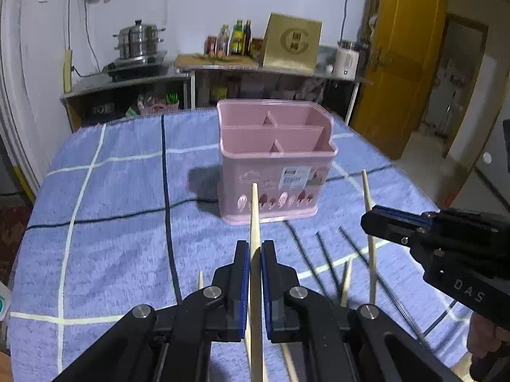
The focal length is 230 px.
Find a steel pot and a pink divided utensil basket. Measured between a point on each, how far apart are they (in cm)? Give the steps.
Steel pot: pixel (140, 39), depth ≈ 91.4 cm
Pink divided utensil basket: pixel (276, 165), depth ≈ 26.8 cm
Offset across the image ≈ 99.9 cm
Depth offset = 91.4 − 26.8 = 64.6 cm
Distance = √(offset across the image² + depth offset²) = √(99.9² + 64.6²) = 119.0 cm
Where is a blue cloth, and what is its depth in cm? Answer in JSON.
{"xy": [110, 225], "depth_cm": 27.7}
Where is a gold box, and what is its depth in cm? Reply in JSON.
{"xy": [291, 44], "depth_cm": 103.5}
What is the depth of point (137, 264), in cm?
24.0
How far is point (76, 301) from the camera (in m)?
0.184
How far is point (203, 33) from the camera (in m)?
1.244
